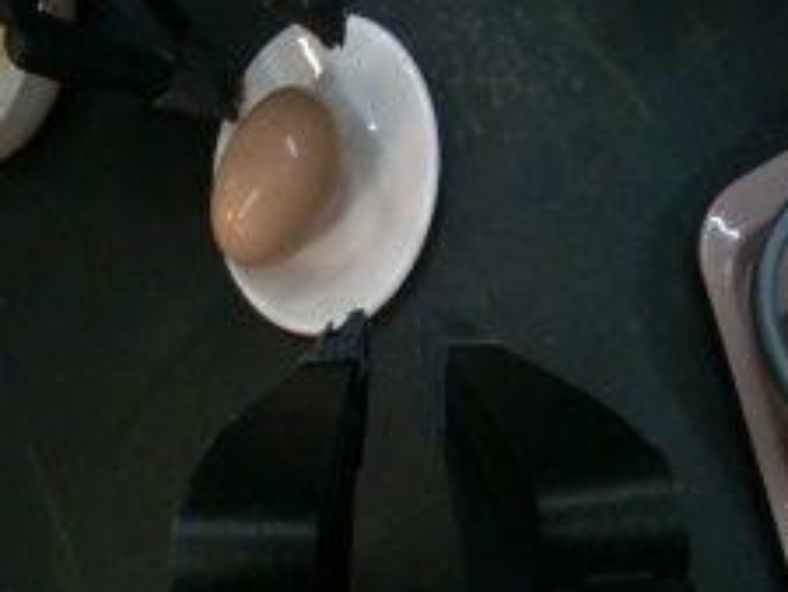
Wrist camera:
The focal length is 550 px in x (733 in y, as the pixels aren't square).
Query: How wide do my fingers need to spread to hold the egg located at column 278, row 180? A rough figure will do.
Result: 4 centimetres
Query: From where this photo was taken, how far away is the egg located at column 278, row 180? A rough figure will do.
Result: 20 centimetres
